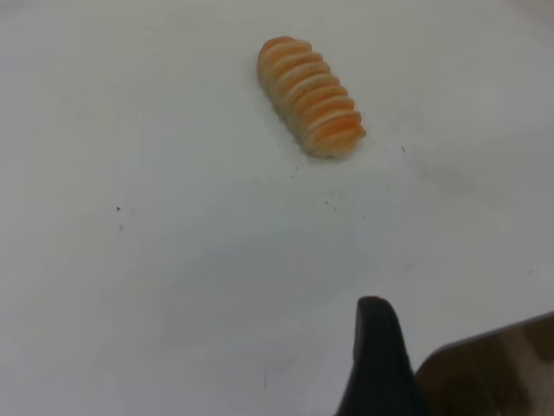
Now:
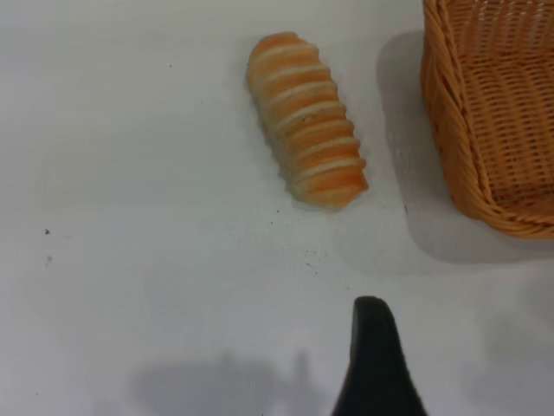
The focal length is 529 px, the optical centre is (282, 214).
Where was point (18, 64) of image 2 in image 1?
[85, 97]
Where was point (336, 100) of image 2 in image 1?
[329, 74]
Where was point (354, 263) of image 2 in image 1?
[366, 197]
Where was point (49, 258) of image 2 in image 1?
[121, 226]
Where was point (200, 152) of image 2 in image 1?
[228, 135]
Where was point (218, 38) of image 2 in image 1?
[233, 55]
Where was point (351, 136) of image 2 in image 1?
[344, 96]
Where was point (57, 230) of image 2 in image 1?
[125, 205]
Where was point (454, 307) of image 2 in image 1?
[458, 218]
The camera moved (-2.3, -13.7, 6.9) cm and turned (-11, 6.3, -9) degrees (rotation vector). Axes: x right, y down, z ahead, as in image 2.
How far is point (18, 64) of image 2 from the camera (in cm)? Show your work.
In image 1: (85, 97)
Lens distortion: small
With the camera's turn undone = (85, 97) rotated by (11, -6.3, 9) degrees = (31, -63)
Parallax in y = -63 − 64 = -127 px
Pixels from centre = -63 − 214 = -277 px
Depth = (focal length × move down − pixels from centre × move ahead) ÷ parallax = (529 × (-13.7) − (-277) × 6.9) ÷ (-127) = (-7247.3 − (-1911.3)) ÷ (-127) = -5336 ÷ (-127) = 42.0 cm
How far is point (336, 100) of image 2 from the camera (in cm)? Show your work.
In image 1: (329, 74)
Lens distortion: small
With the camera's turn undone = (329, 74) rotated by (11, -6.3, 9) degrees = (303, -35)
Parallax in y = -35 − 100 = -135 px
Pixels from centre = -35 − 214 = -249 px
Depth = (focal length × move down − pixels from centre × move ahead) ÷ parallax = (529 × (-13.7) − (-249) × 6.9) ÷ (-135) = (-7247.3 − (-1718.1)) ÷ (-135) = -5529.2 ÷ (-135) = 41.0 cm
